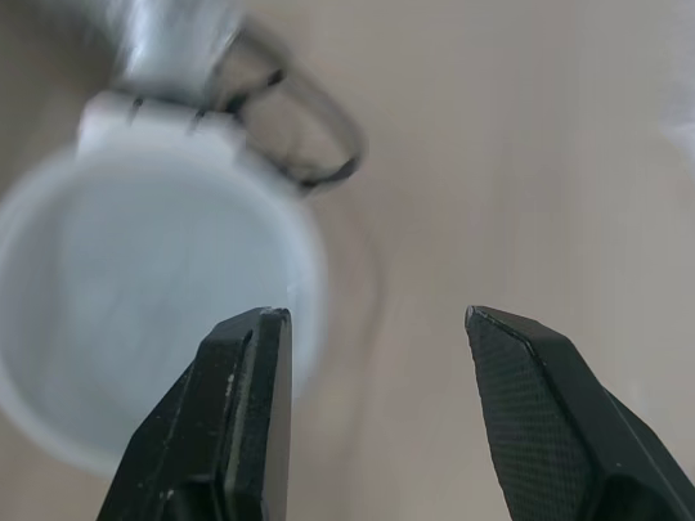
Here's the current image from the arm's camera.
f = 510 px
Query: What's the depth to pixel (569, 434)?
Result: 6.3 cm.
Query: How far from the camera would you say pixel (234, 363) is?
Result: 7.0 cm.
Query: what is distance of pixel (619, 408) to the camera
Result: 6.6 cm.
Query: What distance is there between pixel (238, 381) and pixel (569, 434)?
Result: 4.3 cm.
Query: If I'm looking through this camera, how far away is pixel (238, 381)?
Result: 6.7 cm.
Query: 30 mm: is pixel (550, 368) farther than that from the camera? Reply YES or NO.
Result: YES.
